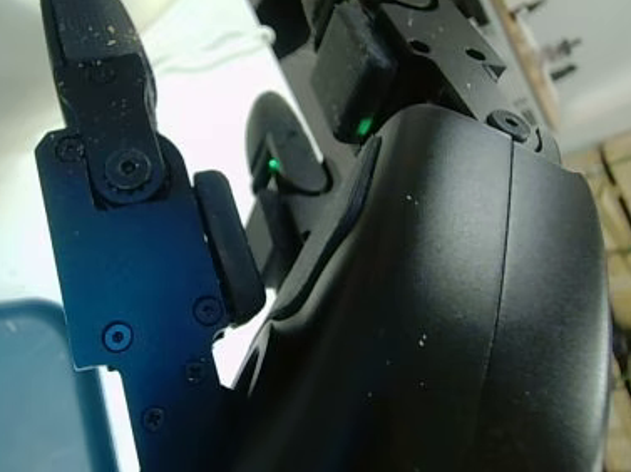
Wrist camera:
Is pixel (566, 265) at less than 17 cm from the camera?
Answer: yes
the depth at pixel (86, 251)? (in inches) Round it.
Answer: 3 in
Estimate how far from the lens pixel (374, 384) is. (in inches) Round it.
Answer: 2 in
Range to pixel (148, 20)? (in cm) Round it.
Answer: 17 cm
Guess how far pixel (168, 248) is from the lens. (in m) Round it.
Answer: 0.08 m
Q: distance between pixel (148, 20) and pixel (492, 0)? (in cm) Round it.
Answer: 351 cm
